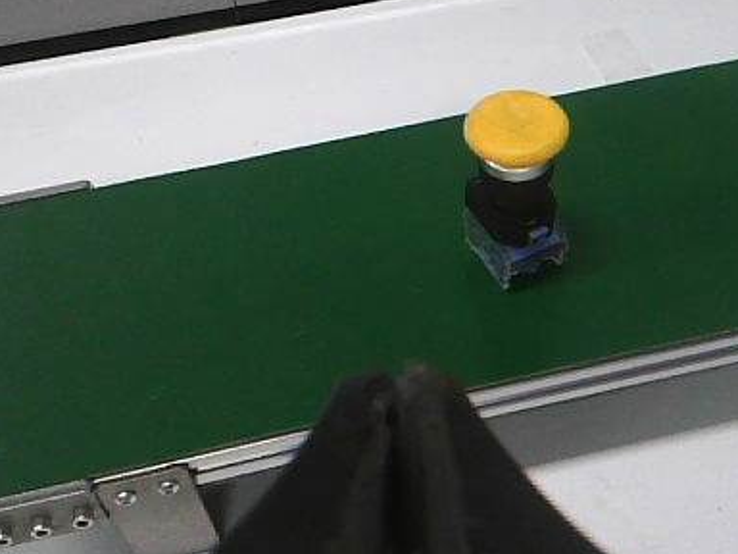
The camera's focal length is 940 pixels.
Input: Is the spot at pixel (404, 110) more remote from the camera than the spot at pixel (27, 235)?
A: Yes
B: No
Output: A
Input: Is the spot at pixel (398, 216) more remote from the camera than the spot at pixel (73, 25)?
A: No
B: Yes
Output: A
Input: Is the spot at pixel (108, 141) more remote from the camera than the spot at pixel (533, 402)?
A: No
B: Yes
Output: B
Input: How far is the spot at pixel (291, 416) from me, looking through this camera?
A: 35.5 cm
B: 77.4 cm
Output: A
